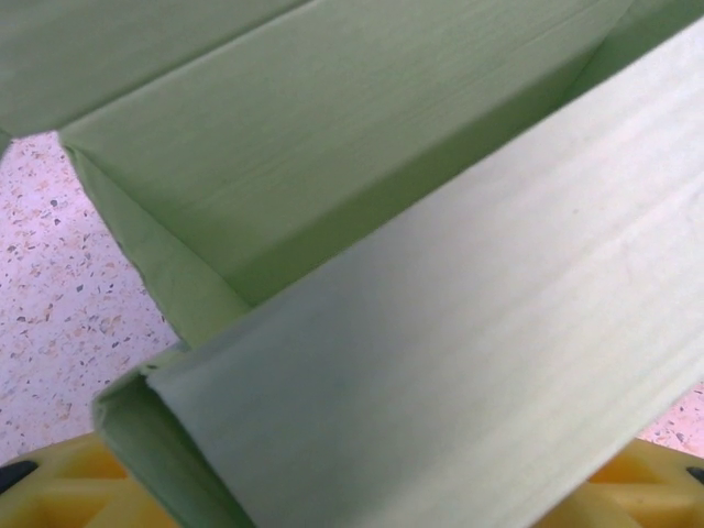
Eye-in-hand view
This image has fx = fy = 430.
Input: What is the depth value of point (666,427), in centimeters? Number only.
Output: 12.9
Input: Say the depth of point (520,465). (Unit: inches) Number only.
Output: 2.0
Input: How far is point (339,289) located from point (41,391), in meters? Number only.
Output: 0.168
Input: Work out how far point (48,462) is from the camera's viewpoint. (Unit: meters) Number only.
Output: 0.064
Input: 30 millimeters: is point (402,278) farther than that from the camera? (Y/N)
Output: Y
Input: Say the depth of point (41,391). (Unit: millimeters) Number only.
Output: 160
